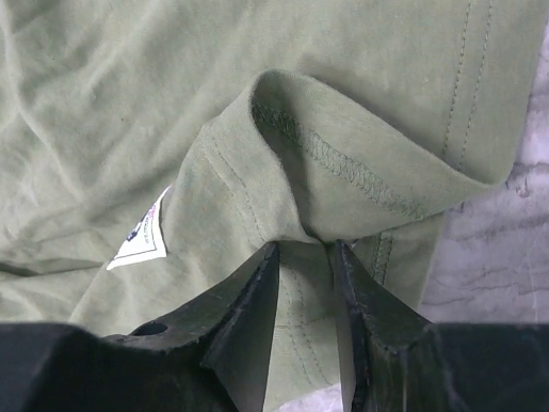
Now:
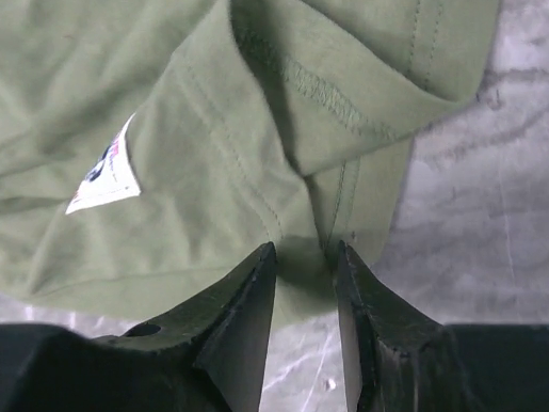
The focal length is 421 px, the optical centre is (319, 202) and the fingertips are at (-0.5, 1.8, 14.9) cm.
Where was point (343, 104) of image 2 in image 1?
[373, 181]
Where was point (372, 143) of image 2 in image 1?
[403, 219]
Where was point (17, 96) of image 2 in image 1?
[72, 173]
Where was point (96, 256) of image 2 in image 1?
[127, 314]
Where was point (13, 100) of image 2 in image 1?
[68, 177]
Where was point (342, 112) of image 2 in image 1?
[372, 189]
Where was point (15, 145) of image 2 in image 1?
[64, 216]
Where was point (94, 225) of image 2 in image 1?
[127, 284]
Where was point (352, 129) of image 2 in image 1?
[382, 205]
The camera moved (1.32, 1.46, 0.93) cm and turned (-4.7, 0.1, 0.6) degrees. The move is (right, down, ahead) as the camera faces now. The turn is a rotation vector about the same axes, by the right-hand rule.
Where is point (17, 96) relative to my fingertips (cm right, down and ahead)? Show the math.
Same point in image 1: (72, 173)
Lens distortion: small
With the camera's turn undone = (72, 173) rotated by (4.7, -0.1, -0.6) degrees = (68, 141)
Shift in x = 68 - 17 = 51 px
Pixels from centre = 68 - 319 = -251 px
Depth = (focal length * move right - pixels from centre * move ahead) / shift = (421 * 1.32 - (-251) * 0.93) / 51 = (555.72 - (-233.43)) / 51 = 789.15 / 51 = 15.5 cm
Right of the camera: about -11.3 cm
Down from the camera: about -4.0 cm
From the fingertips = (right, down, depth) - fingertips = (-11.3, -4.0, 15.5) - (-0.5, 1.8, 14.9) = (-10.8, -5.8, 0.6) cm
Between the fingers? no
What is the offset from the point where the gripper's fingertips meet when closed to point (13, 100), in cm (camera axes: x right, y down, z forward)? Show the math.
Same point in image 1: (68, 177)
Lens distortion: small
With the camera's turn undone = (68, 177) rotated by (4.7, -0.1, -0.6) degrees = (65, 145)
Shift in x = 65 - 13 = 52 px
Pixels from centre = 65 - 319 = -254 px
Depth = (focal length * move right - pixels from centre * move ahead) / shift = (421 * 1.32 - (-254) * 0.93) / 52 = (555.72 - (-236.22)) / 52 = 791.94 / 52 = 15.2 cm
Right of the camera: about -11.2 cm
Down from the camera: about -3.7 cm
From the fingertips = (right, down, depth) - fingertips = (-11.2, -3.7, 15.2) - (-0.5, 1.8, 14.9) = (-10.7, -5.5, 0.3) cm
Between the fingers? no
